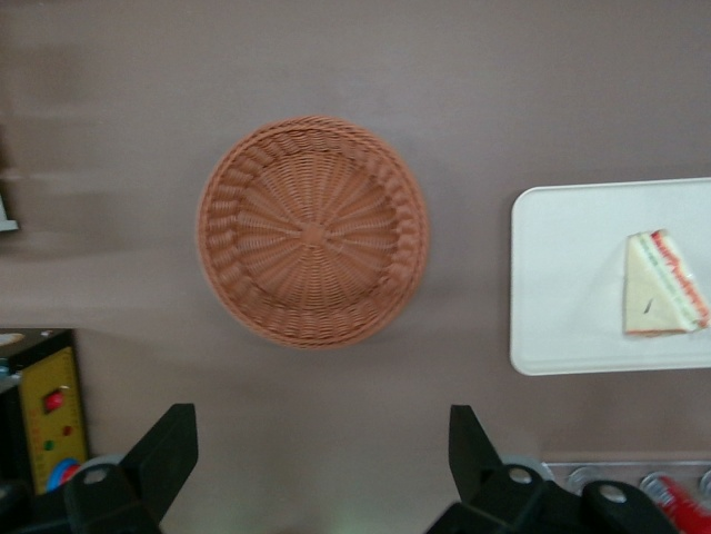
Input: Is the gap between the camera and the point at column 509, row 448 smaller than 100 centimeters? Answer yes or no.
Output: yes
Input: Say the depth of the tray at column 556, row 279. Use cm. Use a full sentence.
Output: From the viewpoint of this photo, the tray at column 556, row 279 is 59.8 centimeters away.
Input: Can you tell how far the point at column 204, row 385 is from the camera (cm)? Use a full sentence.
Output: From the viewpoint of this photo, the point at column 204, row 385 is 63.9 centimeters away.
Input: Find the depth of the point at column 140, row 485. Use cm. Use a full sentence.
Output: The z-distance from the camera to the point at column 140, row 485 is 11.2 centimeters.
